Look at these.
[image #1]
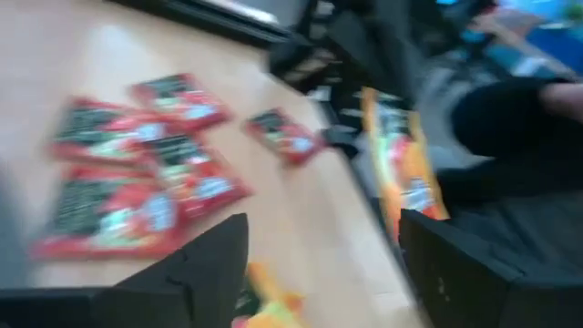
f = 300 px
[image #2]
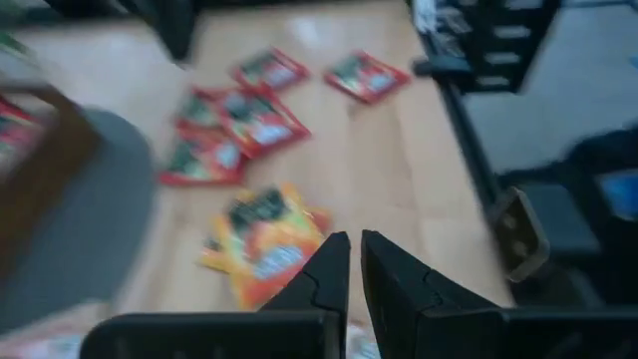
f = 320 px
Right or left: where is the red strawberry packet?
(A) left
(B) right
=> A
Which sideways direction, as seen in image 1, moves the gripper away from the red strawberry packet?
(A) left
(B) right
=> B
